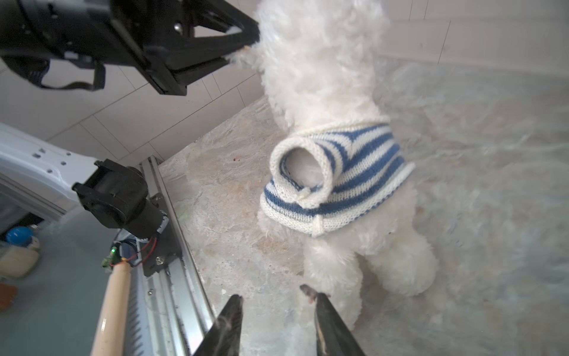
distance, fingertips to the blue-and-white striped knitted sweater at <348, 172> (centimeters) = 9.4
